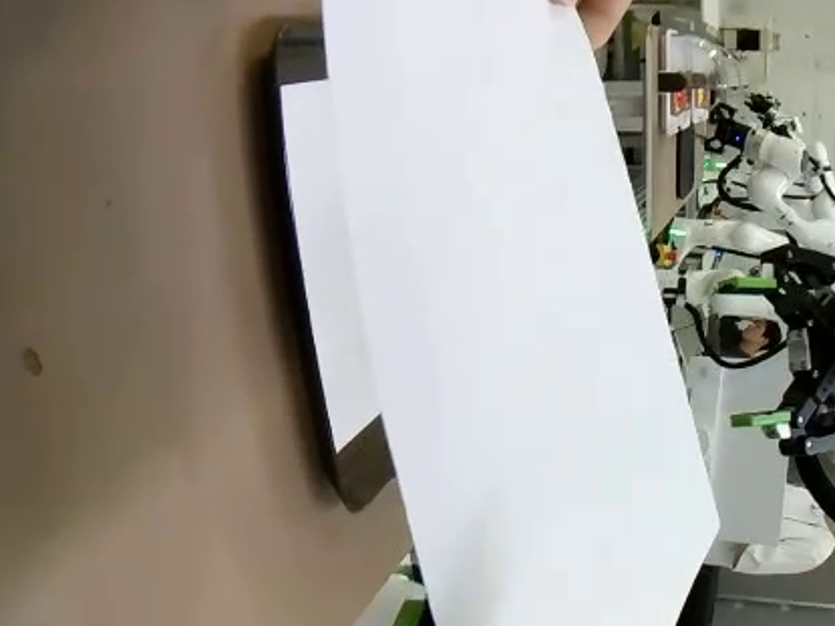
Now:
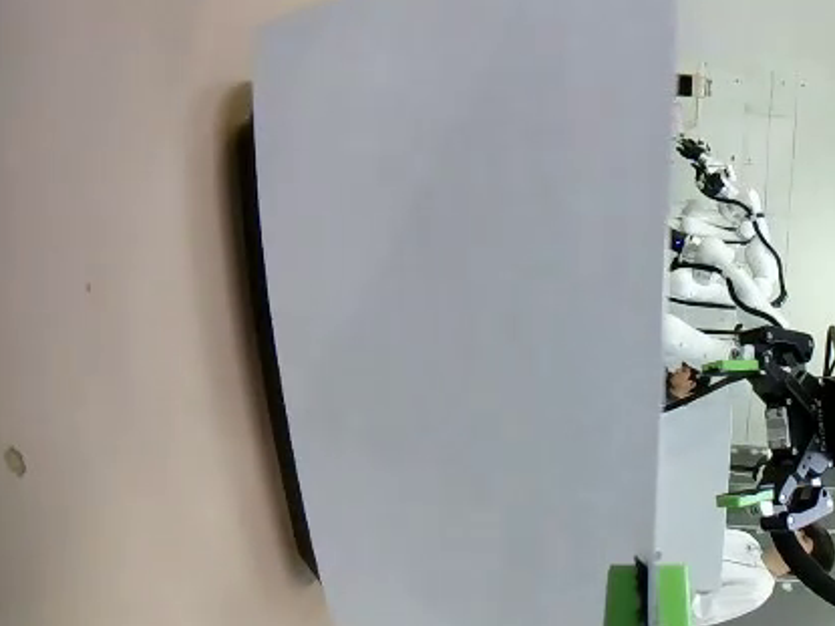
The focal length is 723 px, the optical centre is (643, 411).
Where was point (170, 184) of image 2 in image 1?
[189, 109]
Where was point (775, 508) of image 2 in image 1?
[793, 431]
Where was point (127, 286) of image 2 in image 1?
[145, 204]
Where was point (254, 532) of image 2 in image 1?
[274, 449]
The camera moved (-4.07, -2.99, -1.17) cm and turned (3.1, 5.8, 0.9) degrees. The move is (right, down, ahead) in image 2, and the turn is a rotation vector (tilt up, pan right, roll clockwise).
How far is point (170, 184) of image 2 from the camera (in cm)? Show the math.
In image 1: (189, 109)
Lens distortion: too large to triangulate
Depth ≈ 35.9 cm
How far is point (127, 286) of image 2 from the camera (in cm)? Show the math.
In image 1: (145, 204)
Lens distortion: too large to triangulate
Depth ≈ 33.4 cm
